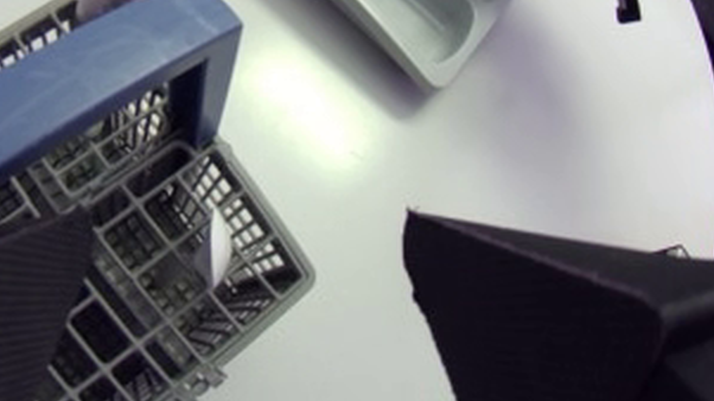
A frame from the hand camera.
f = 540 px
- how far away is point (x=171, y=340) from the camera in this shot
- 16.8 cm
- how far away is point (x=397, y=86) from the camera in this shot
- 37.3 cm
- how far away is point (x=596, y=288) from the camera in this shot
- 6.0 cm
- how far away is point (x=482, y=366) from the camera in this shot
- 8.6 cm
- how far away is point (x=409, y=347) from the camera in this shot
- 33.4 cm
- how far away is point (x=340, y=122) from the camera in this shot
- 34.8 cm
